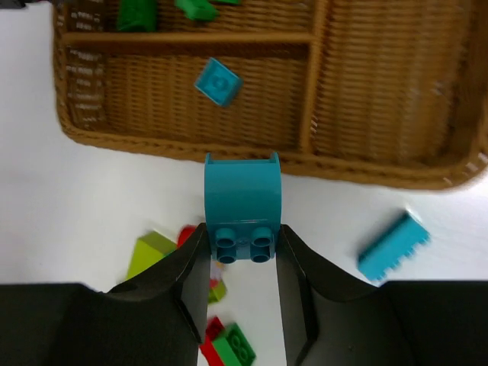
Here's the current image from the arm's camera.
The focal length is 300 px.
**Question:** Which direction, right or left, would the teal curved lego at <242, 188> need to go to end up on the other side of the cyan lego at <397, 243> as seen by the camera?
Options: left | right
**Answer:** right

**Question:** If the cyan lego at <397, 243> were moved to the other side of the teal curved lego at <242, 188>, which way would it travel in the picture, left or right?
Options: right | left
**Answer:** left

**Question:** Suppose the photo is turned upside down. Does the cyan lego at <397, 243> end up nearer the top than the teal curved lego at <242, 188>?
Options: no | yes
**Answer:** yes

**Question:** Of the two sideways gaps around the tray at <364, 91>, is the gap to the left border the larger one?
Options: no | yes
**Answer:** yes

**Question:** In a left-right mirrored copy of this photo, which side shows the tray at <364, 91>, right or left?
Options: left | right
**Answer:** left

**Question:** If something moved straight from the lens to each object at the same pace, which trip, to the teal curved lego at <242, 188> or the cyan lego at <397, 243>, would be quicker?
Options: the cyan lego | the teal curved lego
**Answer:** the teal curved lego

